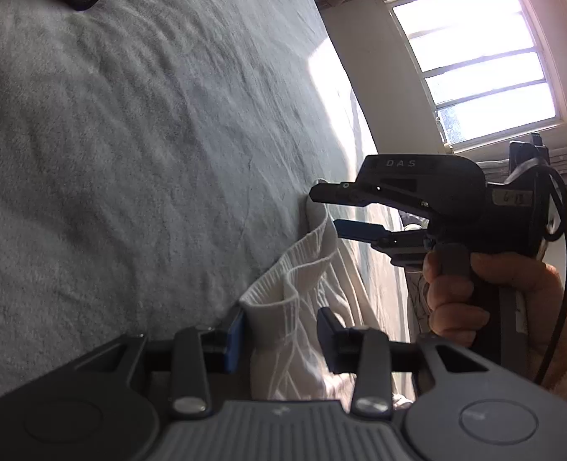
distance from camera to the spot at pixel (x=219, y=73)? 21.8 cm.
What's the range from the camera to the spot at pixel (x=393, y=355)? 8.8 cm.
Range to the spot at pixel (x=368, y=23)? 200.8 cm.
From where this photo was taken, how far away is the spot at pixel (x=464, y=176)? 17.3 cm.
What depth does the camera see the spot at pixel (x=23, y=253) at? 7.2 cm.
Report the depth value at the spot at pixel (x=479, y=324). 16.3 cm.
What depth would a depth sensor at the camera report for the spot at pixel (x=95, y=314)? 9.0 cm.
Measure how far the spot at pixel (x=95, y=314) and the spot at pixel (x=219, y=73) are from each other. 19.8 cm.
